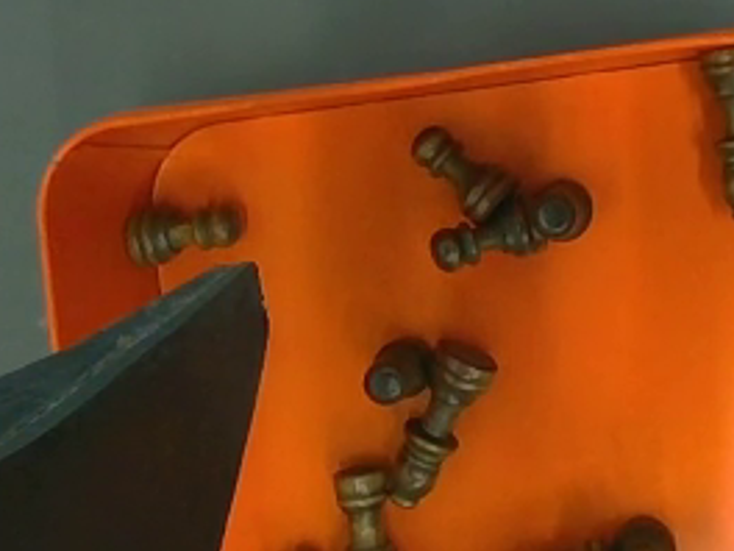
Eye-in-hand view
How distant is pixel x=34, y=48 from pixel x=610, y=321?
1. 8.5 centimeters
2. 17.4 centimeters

2.

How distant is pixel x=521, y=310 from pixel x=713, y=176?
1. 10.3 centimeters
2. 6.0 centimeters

2.

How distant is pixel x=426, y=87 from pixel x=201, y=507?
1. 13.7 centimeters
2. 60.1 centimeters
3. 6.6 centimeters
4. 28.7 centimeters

1.

